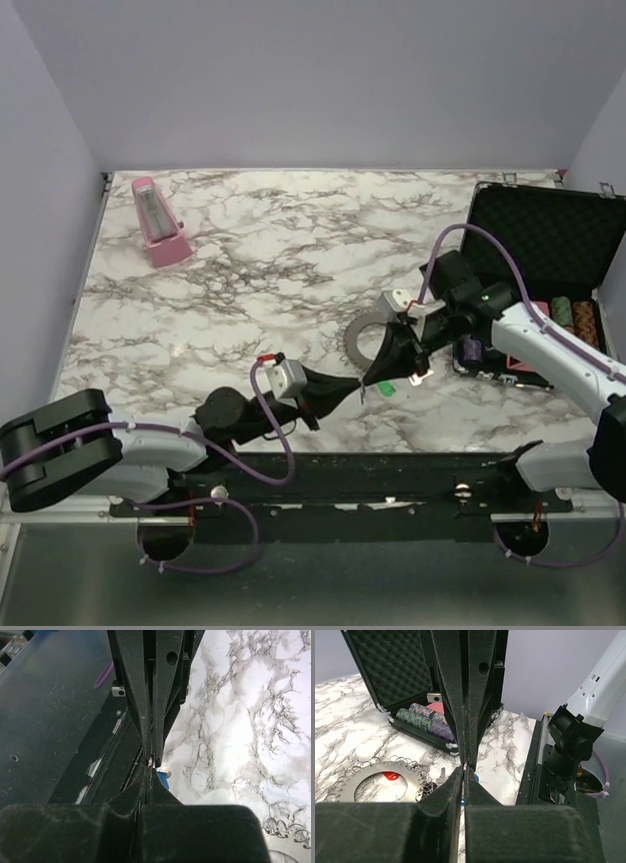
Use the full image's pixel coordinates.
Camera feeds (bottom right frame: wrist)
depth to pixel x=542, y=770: 43.4 cm
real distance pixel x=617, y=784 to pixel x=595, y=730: 19.0 cm
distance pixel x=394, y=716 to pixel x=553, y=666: 49.5 cm
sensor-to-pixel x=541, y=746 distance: 51.9 cm
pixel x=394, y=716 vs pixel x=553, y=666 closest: pixel x=394, y=716
